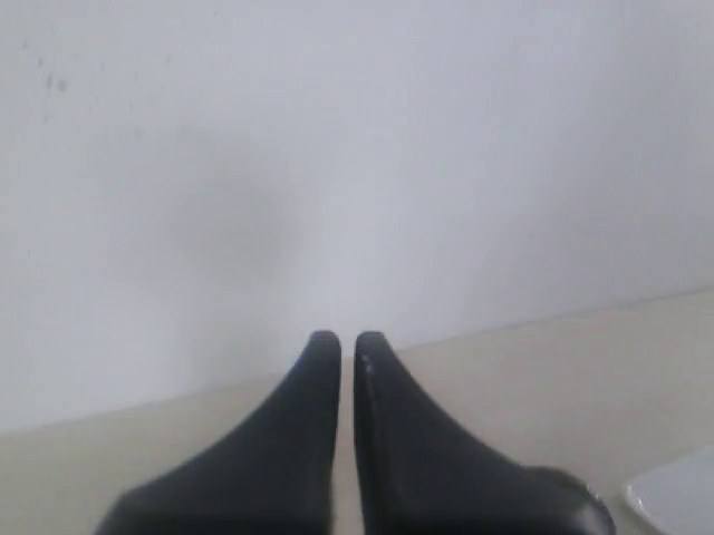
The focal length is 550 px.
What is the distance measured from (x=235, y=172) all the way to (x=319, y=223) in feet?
0.358

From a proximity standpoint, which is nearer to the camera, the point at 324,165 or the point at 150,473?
the point at 150,473

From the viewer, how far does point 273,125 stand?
0.541m

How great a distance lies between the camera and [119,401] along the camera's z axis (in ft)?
1.856

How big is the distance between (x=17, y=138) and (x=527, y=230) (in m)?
0.588

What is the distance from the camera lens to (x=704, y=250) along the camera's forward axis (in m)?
0.937

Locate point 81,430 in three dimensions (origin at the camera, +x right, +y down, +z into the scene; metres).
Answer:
(-0.267, 0.184, 0.542)

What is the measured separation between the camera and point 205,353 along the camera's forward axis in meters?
0.592

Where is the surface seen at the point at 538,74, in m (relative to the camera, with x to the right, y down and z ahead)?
(0.217, -0.199, 0.654)

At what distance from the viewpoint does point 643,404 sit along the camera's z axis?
0.629 metres

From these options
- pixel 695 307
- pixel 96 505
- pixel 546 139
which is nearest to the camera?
pixel 96 505

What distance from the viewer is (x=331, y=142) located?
0.572 m

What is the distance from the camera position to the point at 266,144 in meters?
0.544

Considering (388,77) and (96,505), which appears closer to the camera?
(96,505)

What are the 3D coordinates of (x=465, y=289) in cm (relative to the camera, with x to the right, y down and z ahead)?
(14.8, 6.2, 73.0)

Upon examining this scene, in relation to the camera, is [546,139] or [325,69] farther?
[546,139]

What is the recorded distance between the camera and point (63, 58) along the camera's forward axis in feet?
1.485

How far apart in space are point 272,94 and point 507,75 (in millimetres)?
280

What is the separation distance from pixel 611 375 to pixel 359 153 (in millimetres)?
420

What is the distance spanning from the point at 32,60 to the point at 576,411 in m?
0.624

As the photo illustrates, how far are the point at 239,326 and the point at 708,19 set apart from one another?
0.735 meters

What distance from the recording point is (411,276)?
682 millimetres

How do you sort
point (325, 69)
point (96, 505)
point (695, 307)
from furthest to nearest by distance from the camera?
point (695, 307) → point (325, 69) → point (96, 505)
